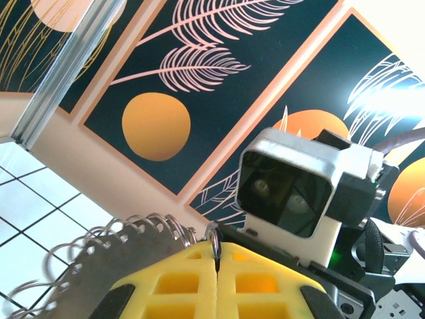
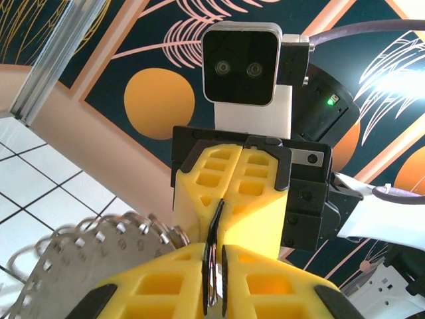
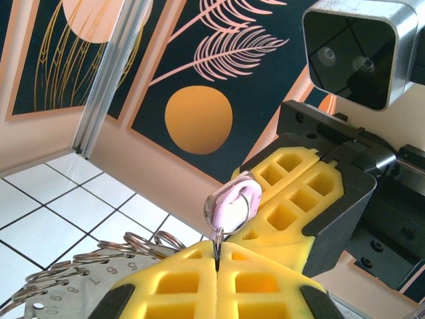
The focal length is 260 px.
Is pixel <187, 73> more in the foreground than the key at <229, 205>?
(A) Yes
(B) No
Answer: (B)
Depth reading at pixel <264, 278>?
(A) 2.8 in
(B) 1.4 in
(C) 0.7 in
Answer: (A)
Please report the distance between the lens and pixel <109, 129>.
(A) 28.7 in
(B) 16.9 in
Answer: (A)
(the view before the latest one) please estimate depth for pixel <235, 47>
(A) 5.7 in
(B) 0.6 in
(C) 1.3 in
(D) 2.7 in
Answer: (A)
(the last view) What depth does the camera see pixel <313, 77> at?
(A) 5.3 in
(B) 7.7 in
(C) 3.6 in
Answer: (A)
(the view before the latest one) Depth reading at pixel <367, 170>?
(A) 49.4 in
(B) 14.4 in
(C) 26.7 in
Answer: (C)
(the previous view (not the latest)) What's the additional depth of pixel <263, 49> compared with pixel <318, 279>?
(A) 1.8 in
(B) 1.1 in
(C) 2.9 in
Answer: (C)
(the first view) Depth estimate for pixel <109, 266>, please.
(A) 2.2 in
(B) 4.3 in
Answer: (B)
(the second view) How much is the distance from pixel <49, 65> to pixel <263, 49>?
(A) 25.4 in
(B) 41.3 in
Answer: (A)
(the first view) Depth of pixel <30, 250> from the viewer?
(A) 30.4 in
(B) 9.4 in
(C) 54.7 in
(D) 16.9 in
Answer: (D)
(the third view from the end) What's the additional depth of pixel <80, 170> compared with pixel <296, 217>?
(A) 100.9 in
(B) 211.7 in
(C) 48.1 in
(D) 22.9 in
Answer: (D)
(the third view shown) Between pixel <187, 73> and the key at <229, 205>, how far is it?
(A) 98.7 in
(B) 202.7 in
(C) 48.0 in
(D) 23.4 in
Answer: (D)
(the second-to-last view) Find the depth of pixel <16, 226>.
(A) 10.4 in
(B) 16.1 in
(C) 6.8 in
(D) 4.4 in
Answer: (B)
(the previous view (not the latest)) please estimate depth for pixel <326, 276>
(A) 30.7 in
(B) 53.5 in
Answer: (A)
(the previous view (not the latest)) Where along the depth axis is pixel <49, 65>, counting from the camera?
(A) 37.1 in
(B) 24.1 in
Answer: (B)
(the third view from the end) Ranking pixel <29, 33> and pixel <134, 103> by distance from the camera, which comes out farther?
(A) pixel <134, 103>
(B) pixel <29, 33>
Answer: (A)
